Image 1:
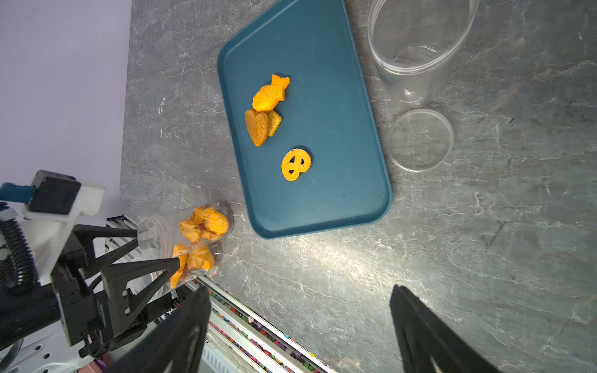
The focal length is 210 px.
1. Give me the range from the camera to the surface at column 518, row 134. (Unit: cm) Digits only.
20.1
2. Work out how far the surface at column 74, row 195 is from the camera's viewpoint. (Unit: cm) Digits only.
19.4
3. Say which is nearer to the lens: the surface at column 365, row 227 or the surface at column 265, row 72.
surface at column 365, row 227
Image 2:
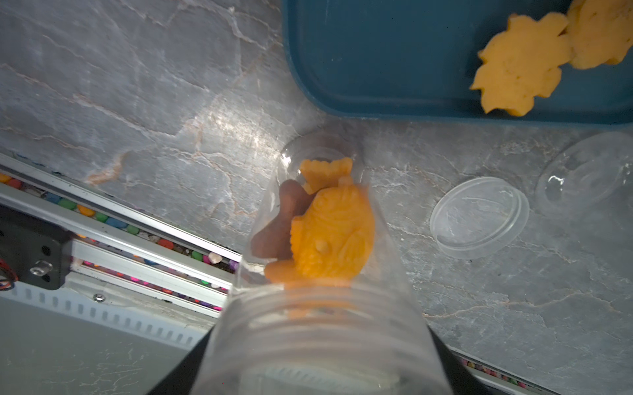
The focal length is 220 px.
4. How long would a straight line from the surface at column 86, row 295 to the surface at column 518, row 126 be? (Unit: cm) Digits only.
38.5
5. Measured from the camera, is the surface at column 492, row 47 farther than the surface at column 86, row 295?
No
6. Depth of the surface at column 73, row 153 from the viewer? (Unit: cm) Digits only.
15.0
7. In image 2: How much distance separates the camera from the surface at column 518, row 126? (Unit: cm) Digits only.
14.2
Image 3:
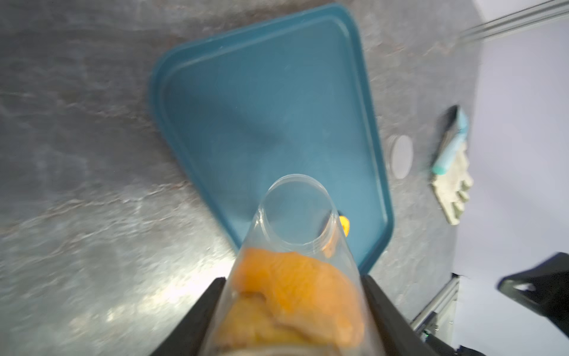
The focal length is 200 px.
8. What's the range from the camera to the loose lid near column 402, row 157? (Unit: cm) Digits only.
31.8
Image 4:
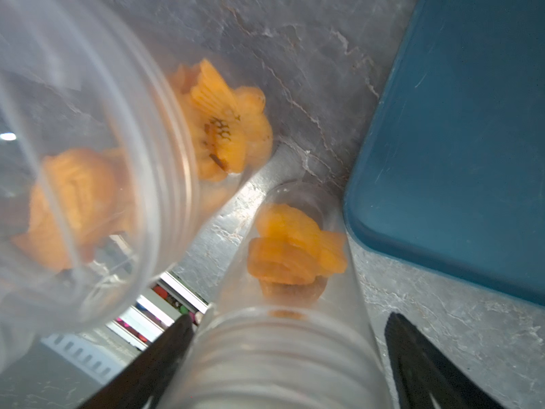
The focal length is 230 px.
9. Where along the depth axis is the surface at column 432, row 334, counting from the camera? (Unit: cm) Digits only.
18.7
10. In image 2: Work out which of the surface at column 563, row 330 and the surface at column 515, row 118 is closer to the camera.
surface at column 515, row 118
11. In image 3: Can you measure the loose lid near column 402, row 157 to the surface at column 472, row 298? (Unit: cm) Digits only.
66.8
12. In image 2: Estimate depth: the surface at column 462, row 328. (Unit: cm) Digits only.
25.3
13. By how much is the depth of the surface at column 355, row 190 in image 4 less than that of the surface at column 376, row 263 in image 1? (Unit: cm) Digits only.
11.7
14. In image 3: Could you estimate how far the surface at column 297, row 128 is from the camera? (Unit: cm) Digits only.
19.3
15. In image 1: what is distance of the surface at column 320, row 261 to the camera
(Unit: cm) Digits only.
30.3
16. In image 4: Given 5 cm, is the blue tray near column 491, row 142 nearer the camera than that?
No
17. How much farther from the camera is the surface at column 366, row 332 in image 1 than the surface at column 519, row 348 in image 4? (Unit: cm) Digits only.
9.9
